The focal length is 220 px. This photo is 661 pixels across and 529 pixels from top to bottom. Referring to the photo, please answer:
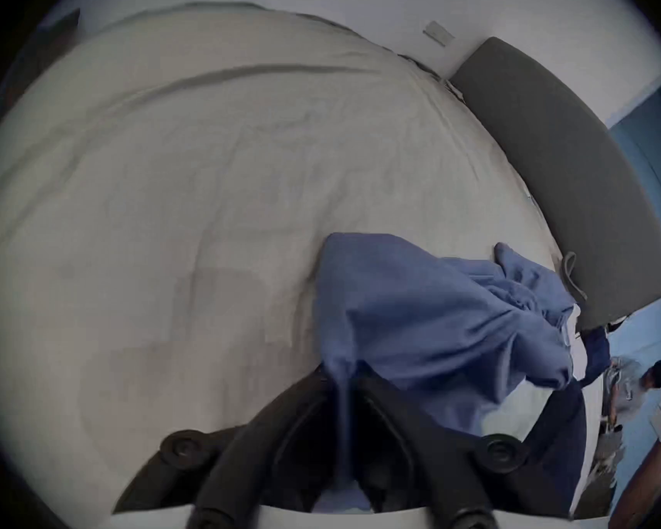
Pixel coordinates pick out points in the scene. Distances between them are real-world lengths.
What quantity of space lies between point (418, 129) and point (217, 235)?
1.102 feet

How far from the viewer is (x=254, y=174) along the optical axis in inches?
5.57

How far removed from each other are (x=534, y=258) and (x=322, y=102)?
1.637 feet

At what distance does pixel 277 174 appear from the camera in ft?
0.49

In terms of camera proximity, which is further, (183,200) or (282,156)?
(282,156)

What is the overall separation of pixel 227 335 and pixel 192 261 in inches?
1.80

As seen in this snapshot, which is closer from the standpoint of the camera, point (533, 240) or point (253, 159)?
point (253, 159)

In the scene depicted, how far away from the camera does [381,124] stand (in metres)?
0.24

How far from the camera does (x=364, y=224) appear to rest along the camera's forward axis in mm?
163

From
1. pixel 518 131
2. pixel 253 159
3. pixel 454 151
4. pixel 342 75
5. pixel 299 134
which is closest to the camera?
pixel 253 159

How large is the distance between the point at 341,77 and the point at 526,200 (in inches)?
26.63

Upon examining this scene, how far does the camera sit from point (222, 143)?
0.14 metres

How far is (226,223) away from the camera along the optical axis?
0.400 feet

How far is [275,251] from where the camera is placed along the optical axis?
13.0cm

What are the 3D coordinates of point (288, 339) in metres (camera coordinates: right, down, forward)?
(-0.024, 0.042, 0.117)

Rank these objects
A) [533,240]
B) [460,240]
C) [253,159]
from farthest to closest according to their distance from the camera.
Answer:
[533,240] > [460,240] > [253,159]

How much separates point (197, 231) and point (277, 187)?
0.06 meters

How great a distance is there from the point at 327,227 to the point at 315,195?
0.03 metres

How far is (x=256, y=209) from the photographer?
133mm

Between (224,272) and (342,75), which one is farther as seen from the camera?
(342,75)

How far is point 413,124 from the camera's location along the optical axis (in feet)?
0.96

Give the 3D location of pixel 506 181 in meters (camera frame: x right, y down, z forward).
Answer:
(0.491, -0.238, 0.455)

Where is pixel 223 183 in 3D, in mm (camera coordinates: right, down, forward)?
(-71, -54, 130)
